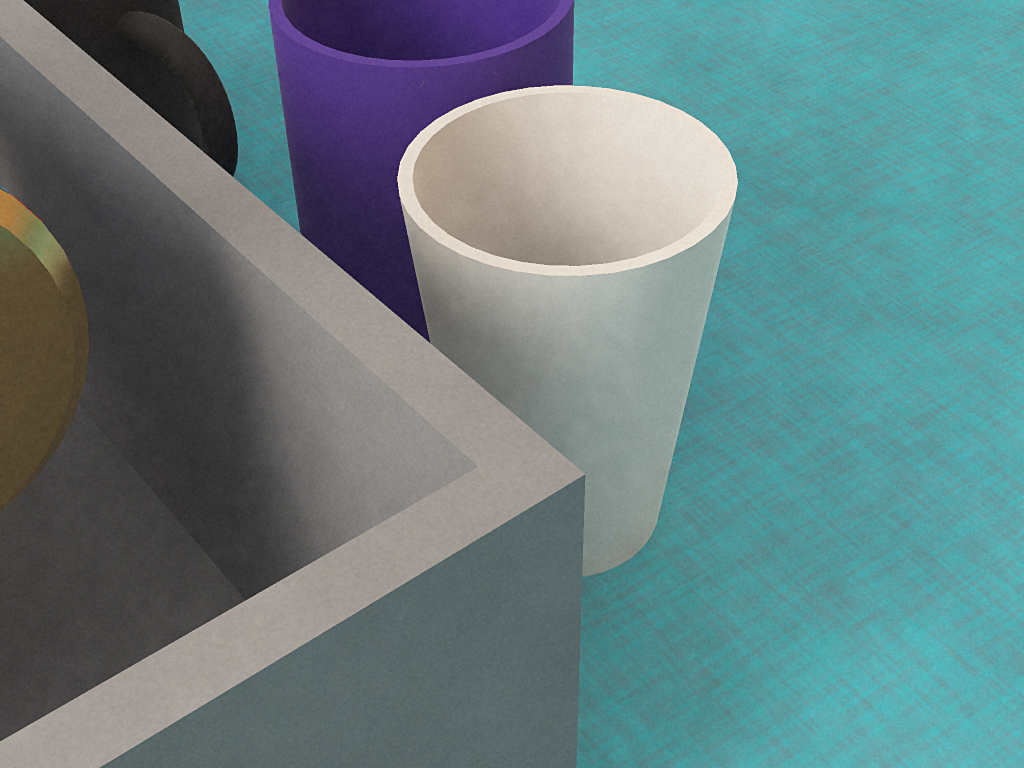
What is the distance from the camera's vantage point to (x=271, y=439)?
10.10 inches

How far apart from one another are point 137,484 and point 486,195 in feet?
0.384

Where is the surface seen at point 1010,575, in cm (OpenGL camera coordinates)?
(11.7, -4.5, -33.0)

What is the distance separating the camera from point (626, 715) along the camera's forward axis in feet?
0.991

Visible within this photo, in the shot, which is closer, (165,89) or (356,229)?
(356,229)

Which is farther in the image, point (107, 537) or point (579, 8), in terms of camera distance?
point (579, 8)

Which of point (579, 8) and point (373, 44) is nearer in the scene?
point (373, 44)

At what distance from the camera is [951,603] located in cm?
32.4

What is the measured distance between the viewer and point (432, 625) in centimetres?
18.5

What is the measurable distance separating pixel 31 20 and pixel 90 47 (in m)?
0.106

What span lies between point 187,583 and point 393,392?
14.5 centimetres

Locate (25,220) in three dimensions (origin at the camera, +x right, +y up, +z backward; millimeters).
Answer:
(-70, 23, -201)

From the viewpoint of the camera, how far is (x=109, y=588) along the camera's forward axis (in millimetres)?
326

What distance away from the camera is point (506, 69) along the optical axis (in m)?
0.311

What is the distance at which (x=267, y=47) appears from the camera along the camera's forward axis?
52.3 cm

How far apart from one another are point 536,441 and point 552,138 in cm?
13.4

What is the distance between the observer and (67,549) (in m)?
0.336
